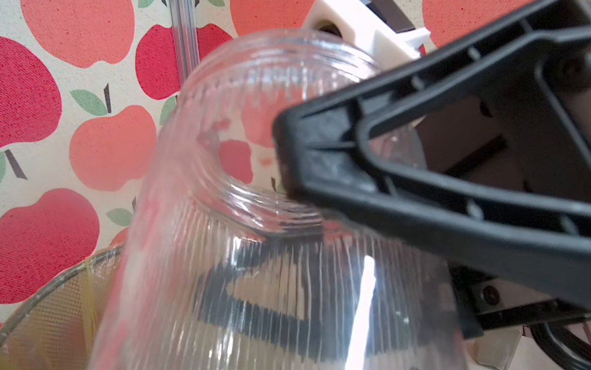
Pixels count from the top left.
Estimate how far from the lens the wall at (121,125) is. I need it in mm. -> About 597 millimetres.
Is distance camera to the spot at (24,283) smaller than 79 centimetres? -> Yes.
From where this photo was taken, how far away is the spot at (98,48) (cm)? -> About 54.0 centimetres.
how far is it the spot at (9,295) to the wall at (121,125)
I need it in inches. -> About 12.0 inches.
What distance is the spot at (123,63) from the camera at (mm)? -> About 588 millimetres.
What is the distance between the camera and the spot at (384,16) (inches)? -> About 4.9 inches.
